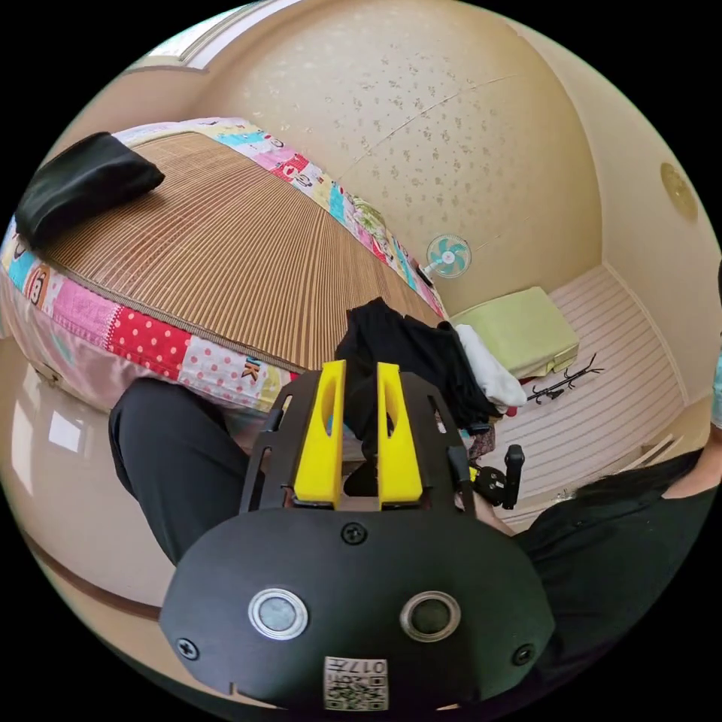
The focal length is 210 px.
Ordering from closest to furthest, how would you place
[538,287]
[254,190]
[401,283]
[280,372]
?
[280,372] < [254,190] < [401,283] < [538,287]

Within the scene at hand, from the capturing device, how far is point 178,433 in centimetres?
18.1

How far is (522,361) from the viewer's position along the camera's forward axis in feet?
6.59

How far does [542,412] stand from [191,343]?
3.02 metres

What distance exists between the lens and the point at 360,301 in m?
0.67

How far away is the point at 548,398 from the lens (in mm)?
1978

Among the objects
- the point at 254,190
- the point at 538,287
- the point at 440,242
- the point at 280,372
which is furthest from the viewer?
the point at 538,287

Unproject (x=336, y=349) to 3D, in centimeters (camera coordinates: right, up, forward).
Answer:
(-6.0, 3.8, 44.7)

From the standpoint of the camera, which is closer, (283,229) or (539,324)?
(283,229)

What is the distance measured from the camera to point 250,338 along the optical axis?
0.30m

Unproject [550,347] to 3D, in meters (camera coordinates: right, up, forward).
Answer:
(2.096, 0.218, 1.847)

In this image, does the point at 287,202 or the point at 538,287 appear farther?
the point at 538,287

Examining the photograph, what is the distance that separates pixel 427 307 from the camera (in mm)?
1330

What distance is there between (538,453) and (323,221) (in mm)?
3008

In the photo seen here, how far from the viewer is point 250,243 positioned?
0.39 m

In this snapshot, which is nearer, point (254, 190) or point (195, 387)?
point (195, 387)

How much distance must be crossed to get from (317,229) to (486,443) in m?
1.27

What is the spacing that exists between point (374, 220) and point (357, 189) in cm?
42.5

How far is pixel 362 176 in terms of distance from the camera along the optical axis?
1271 millimetres

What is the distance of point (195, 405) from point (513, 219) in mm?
2646

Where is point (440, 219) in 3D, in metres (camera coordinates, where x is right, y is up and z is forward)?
(0.691, 1.353, 1.594)

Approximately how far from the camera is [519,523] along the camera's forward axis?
1219 millimetres

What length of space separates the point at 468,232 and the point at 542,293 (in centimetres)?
134.3
